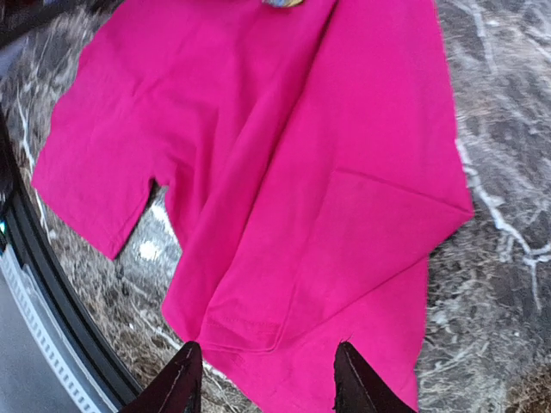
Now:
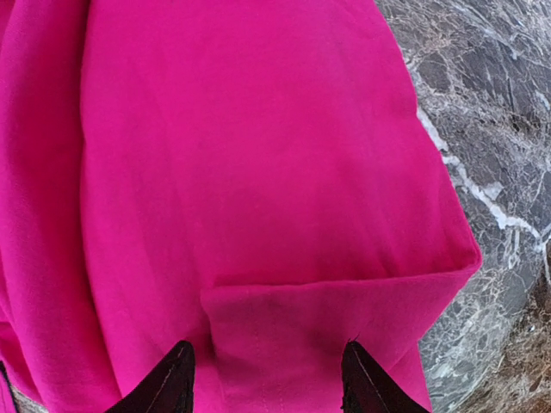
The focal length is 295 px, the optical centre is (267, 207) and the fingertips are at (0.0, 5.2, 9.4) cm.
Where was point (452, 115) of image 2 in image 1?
[477, 149]
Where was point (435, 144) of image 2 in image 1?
[462, 159]
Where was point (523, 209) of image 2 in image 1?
[518, 224]
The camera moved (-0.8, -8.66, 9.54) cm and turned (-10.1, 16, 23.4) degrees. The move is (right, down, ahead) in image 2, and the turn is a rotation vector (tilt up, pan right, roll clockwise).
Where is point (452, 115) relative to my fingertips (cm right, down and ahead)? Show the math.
Match in image 1: (477, 149)
Lens distortion: too large to triangulate
Estimated depth ≈ 10.2 cm
Right of the camera ≈ 7.7 cm
Down from the camera ≈ -3.8 cm
From the fingertips = (right, down, depth) - fingertips = (7.7, -3.8, 10.2) - (0.0, 5.2, 9.4) = (7.7, -9.0, 0.8) cm
Between the fingers? no
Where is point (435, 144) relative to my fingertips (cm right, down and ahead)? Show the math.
Match in image 1: (462, 159)
Lens distortion: too large to triangulate
Estimated depth ≈ 10.3 cm
Right of the camera ≈ 6.7 cm
Down from the camera ≈ -2.5 cm
From the fingertips = (right, down, depth) - fingertips = (6.7, -2.5, 10.3) - (0.0, 5.2, 9.4) = (6.7, -7.7, 0.9) cm
Between the fingers? no
